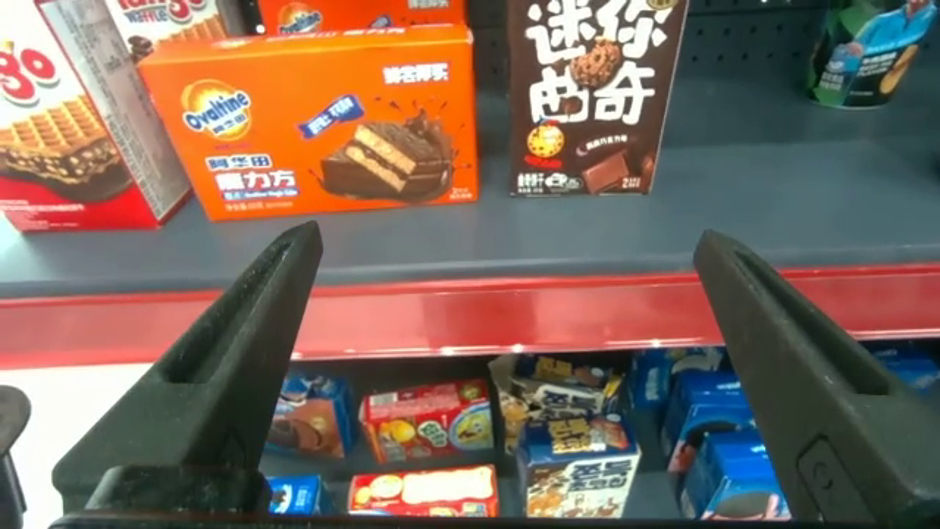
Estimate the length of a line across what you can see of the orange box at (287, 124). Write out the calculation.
True span: about 16.6 cm
Endpoints: (169, 133), (473, 112)
Apparent span = sqrt((473 - 169)^2 + (133 - 112)^2) = 305 px
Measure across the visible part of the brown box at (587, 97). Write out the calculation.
True span: about 8.4 cm
Endpoints: (510, 97), (667, 97)
Apparent span = 667 - 510 = 157 px
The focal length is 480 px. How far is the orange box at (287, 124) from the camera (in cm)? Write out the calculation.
Depth = focal length * true span / apparent span = 480 * 16.6 / 305 = 26.1 cm
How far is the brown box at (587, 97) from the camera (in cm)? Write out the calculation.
Depth = focal length * true span / apparent span = 480 * 8.4 / 157 = 25.7 cm
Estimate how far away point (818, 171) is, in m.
0.306
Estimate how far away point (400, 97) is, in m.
0.249
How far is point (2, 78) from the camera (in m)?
0.233
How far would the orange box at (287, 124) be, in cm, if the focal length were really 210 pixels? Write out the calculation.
Depth = focal length * true span / apparent span = 210 * 16.6 / 305 = 11.4 cm
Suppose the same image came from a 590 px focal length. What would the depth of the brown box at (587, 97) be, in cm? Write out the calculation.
Depth = focal length * true span / apparent span = 590 * 8.4 / 157 = 31.6 cm
